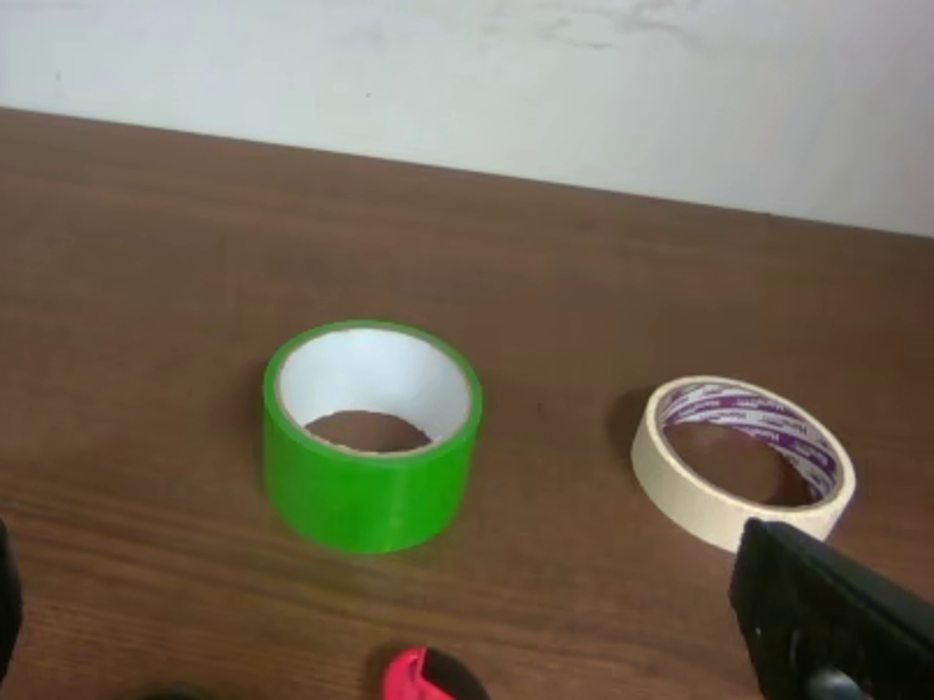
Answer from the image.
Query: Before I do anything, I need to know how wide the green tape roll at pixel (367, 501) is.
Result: Approximately 80 mm.
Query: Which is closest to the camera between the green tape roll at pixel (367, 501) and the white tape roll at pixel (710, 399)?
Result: The green tape roll is in front.
